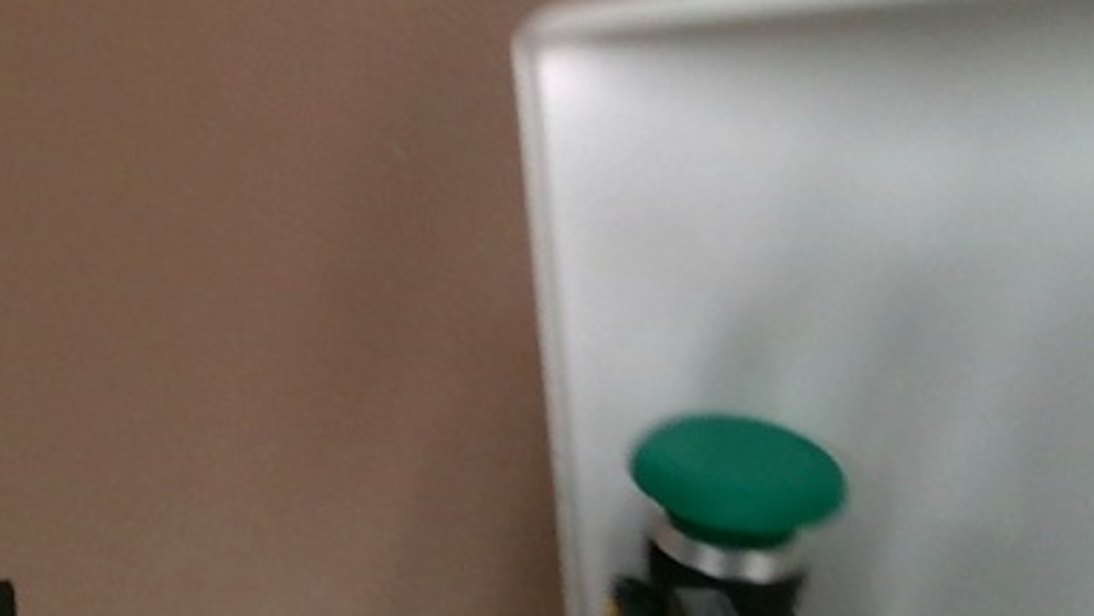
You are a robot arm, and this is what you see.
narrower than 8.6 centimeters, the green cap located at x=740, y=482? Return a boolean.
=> True
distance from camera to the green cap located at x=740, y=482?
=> 20.0 centimeters.
